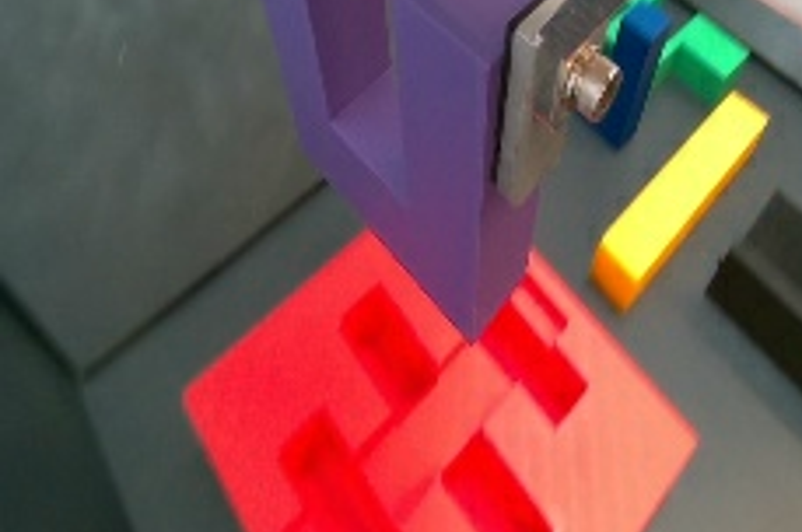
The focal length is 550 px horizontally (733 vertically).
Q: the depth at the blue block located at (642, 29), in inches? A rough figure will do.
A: Approximately 17in
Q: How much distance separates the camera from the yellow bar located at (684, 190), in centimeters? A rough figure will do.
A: Approximately 45cm
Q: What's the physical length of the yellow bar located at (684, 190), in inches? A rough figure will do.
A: Approximately 8in
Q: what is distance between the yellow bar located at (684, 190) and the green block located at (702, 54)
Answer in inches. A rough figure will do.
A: Approximately 6in
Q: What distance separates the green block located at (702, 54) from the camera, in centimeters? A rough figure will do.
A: Approximately 54cm
